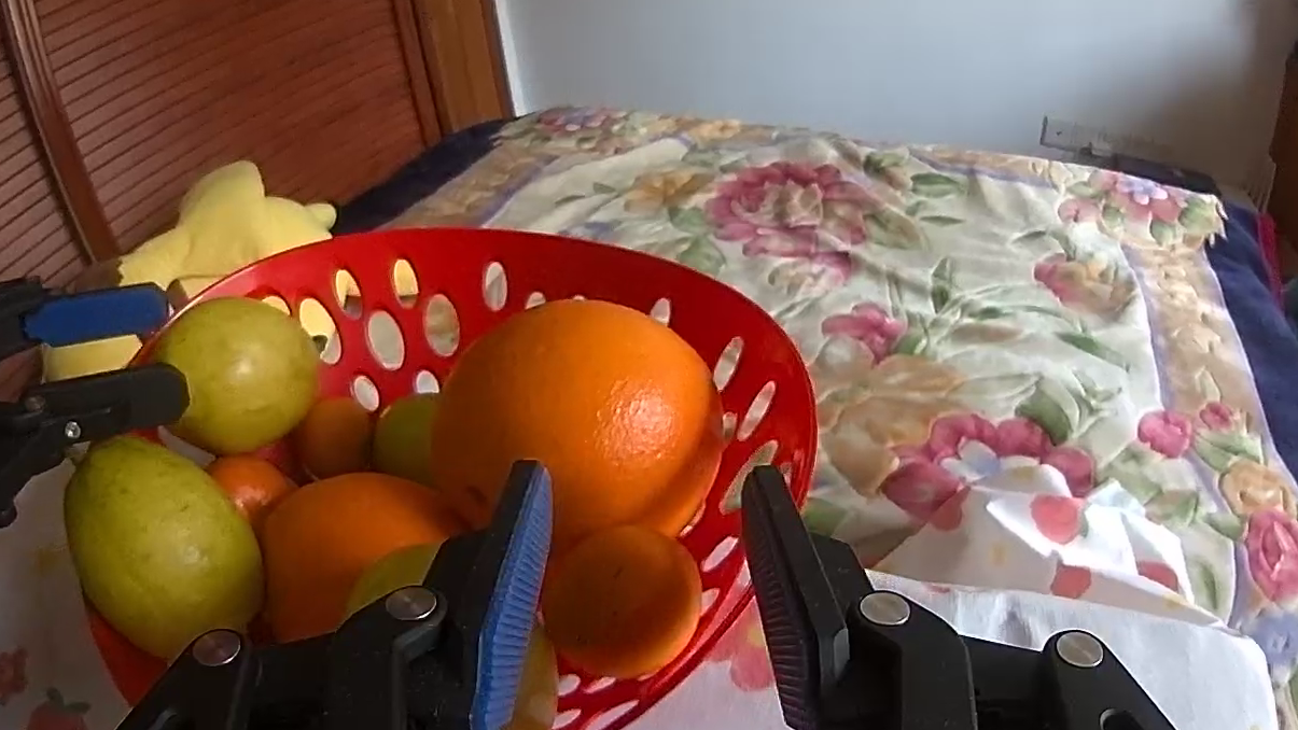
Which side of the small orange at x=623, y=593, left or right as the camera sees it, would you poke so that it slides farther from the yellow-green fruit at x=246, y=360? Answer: left
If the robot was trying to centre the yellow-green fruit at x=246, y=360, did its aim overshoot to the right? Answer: yes
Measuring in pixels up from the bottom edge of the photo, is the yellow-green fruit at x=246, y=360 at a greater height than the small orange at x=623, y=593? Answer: yes
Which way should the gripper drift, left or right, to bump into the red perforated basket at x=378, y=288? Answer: left
